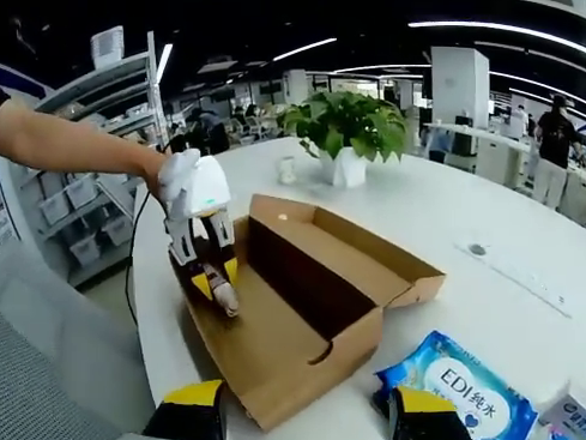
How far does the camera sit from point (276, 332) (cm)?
31
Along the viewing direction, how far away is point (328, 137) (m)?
0.61
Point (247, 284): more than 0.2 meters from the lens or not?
yes
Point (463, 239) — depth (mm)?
453
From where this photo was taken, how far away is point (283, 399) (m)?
0.17
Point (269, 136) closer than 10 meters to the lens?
yes
